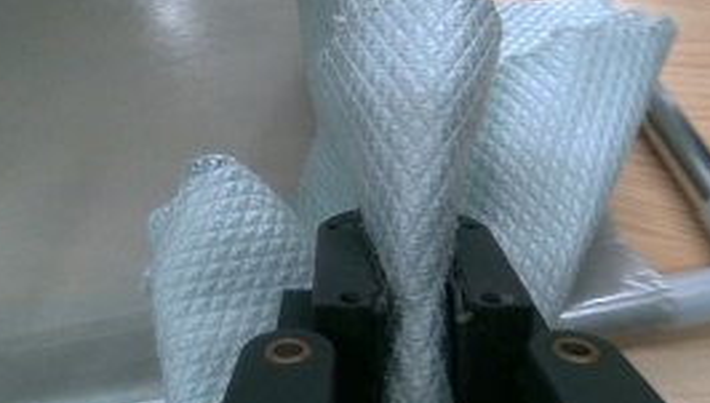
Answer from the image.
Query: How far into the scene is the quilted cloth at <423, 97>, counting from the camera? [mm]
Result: 94 mm
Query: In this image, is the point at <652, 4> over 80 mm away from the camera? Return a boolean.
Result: True
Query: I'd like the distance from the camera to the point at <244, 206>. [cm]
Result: 10.6 cm
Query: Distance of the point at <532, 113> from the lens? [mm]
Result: 120 mm
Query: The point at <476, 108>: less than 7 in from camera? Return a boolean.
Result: True
